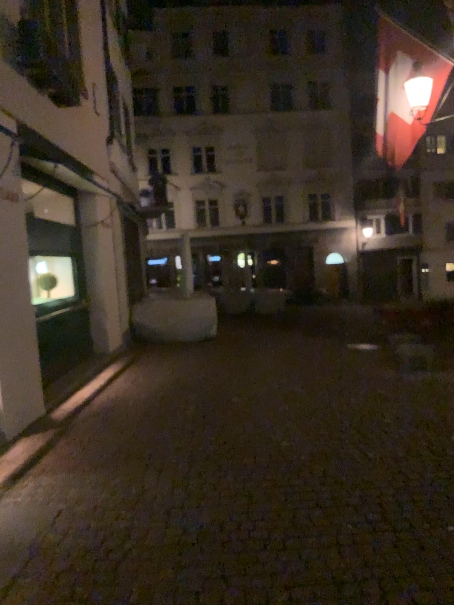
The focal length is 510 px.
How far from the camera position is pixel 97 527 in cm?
299

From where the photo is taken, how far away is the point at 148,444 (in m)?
4.37

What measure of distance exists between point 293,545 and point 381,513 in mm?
632

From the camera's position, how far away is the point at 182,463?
3941 millimetres

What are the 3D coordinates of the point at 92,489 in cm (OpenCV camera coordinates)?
(-92, 132, 350)

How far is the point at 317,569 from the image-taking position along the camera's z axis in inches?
98.5

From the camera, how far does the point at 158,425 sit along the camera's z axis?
487 cm

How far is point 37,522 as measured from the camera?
3055mm

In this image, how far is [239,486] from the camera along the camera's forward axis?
348 cm

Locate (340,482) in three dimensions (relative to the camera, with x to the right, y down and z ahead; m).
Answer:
(0.77, 1.26, 3.46)

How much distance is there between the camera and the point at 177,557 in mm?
2668

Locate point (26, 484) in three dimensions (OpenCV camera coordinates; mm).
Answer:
(-1405, 1326, 3594)

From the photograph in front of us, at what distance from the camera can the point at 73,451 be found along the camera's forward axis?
13.8 feet

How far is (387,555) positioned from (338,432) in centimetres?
191
